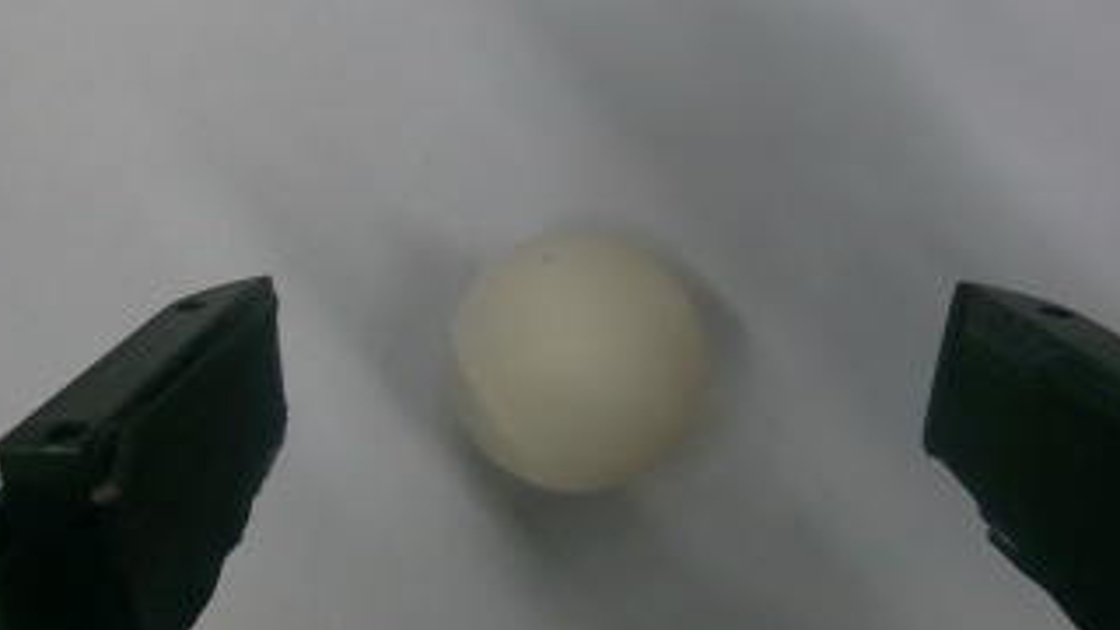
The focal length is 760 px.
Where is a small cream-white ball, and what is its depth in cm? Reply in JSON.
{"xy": [579, 362], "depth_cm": 10.5}
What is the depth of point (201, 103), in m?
0.14
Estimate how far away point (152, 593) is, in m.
0.07
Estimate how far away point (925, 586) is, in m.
0.14
